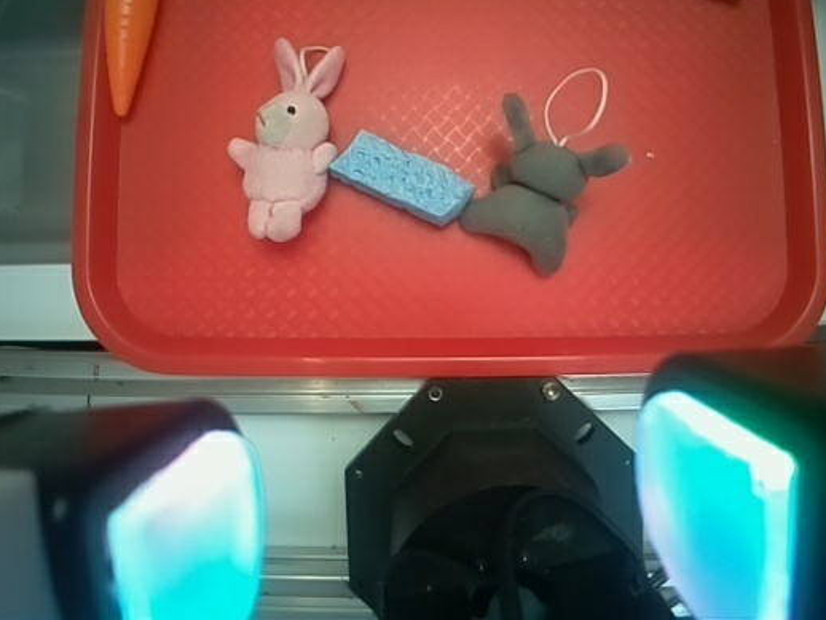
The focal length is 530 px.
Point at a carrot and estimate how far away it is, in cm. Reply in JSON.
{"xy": [129, 7], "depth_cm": 29.6}
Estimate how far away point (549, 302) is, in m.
0.306
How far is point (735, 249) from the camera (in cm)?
31.0
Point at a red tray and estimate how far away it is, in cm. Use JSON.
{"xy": [448, 317], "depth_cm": 30.5}
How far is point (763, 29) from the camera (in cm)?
31.9
